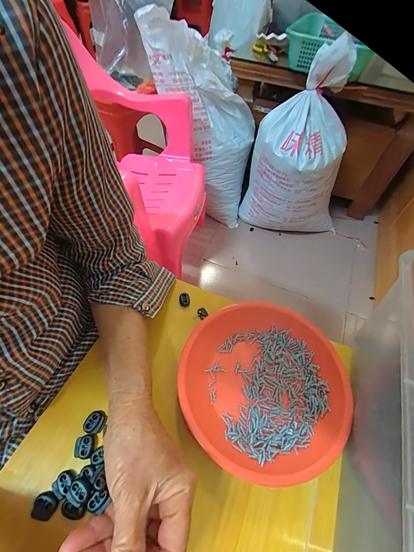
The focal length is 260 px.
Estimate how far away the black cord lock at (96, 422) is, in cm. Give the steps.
Endpoints: (84, 422), (106, 422)
Physical size ≈ 2.5 cm
Size in pixels = 106 - 84 = 22 px
Distance = focal length · physical size / size in pixels = 260 · 2.5 / 22 = 29.5 cm
